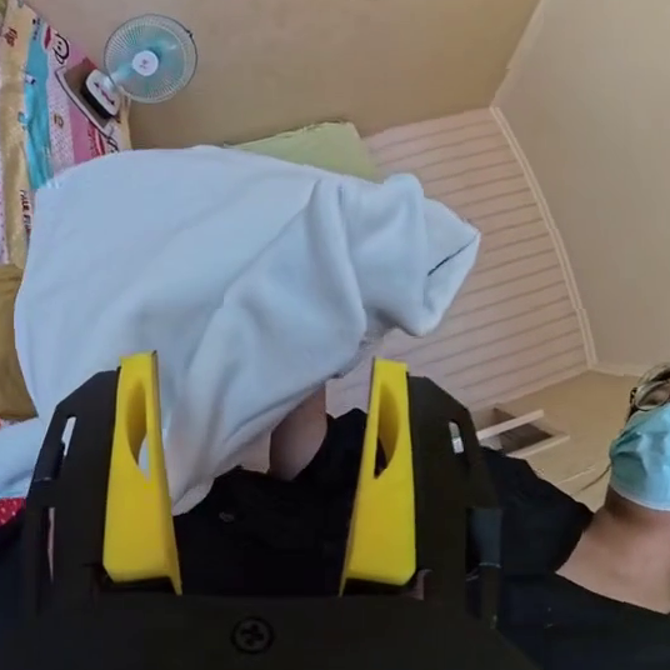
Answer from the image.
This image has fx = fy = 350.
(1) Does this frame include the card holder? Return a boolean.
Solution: false
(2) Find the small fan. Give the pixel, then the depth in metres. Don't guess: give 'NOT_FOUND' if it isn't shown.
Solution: [145, 59], 1.0 m
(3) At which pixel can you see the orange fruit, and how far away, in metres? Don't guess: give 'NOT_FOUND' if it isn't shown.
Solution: NOT_FOUND
